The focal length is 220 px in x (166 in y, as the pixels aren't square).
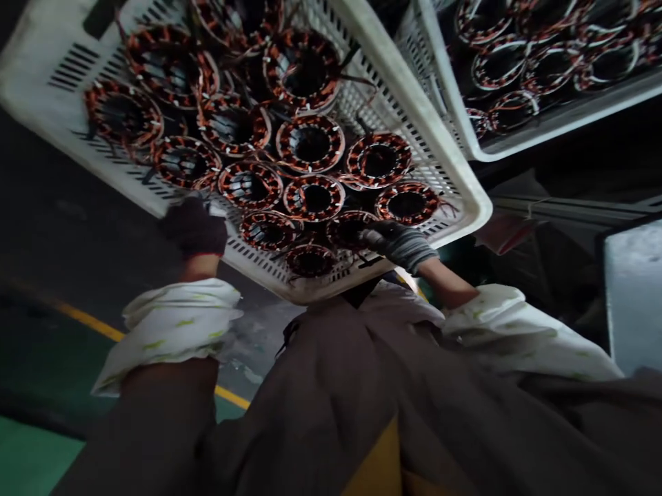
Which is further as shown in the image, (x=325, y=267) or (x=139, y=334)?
(x=325, y=267)

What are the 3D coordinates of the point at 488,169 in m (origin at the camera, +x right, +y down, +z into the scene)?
(0.577, -0.385, 0.835)

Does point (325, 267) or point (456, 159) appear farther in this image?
point (325, 267)

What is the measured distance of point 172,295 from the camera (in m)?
0.241

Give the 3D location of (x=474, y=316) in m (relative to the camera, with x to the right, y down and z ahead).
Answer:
(0.166, 0.107, 0.263)

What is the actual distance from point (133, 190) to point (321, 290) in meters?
0.393

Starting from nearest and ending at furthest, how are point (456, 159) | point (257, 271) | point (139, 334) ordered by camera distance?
point (139, 334), point (456, 159), point (257, 271)

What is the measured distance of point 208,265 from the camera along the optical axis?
318 millimetres

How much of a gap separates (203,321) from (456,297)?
31.6 centimetres

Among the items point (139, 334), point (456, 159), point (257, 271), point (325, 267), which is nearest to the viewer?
point (139, 334)

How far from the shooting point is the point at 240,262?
1.339ft

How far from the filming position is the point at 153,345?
0.664 feet

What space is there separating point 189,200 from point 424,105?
1.232ft

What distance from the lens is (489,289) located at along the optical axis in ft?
1.014

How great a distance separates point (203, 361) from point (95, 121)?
496 mm

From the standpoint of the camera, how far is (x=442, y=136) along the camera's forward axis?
0.975 ft

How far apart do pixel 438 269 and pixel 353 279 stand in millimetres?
162

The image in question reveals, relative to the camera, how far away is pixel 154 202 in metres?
0.346

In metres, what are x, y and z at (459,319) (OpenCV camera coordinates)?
(0.162, 0.121, 0.286)

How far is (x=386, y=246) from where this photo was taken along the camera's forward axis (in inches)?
13.69

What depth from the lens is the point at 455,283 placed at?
30.0cm

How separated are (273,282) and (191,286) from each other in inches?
7.36
